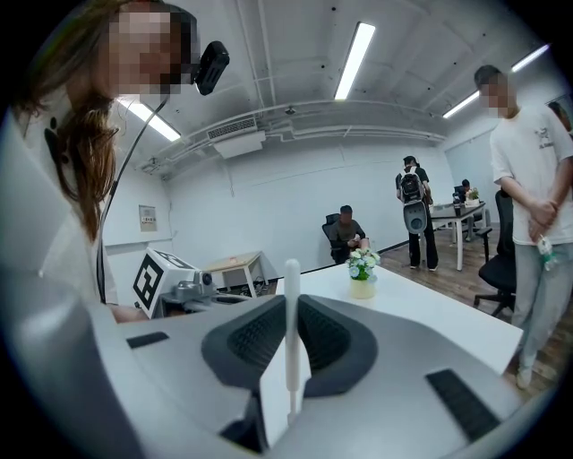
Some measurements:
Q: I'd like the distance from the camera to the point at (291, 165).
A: Roughly 275 cm.
